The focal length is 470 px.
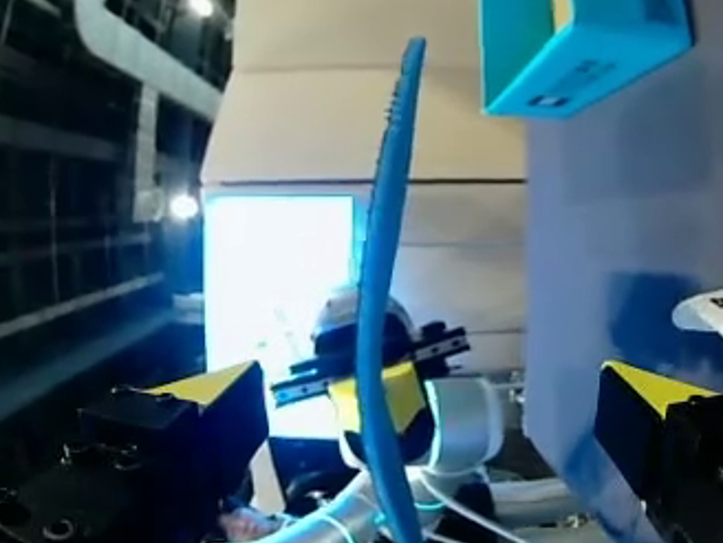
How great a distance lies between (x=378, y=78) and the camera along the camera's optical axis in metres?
2.197

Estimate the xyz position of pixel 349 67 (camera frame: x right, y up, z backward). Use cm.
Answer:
(-8.3, 103.0, -220.7)

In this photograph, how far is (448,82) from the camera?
214.4 cm

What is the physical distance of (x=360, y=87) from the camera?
218.0 centimetres

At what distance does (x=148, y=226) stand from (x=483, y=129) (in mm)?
4968

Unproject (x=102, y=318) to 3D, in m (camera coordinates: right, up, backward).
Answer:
(-3.093, -0.660, -4.917)

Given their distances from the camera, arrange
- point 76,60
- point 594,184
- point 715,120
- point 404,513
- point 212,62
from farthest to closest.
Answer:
point 212,62 > point 76,60 > point 594,184 > point 715,120 > point 404,513

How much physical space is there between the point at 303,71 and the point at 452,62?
0.786 m

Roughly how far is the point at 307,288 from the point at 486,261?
803mm

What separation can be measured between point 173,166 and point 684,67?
21.292 ft

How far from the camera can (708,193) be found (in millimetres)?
346

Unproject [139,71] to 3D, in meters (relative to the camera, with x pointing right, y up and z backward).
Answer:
(-2.837, 2.308, -4.904)

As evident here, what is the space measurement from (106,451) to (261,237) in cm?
190.0

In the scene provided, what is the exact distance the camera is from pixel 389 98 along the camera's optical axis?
213.6 centimetres

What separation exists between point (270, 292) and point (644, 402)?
6.257ft

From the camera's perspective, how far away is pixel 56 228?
13.391 feet

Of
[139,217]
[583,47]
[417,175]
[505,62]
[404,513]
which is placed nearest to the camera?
[404,513]

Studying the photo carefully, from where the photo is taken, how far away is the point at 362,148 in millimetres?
2025

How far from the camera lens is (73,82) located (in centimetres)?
391.4

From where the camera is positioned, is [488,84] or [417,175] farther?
[417,175]

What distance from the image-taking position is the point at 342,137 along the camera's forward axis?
2.052 m

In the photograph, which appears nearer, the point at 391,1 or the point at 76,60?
the point at 391,1

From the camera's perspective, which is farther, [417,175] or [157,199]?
[157,199]
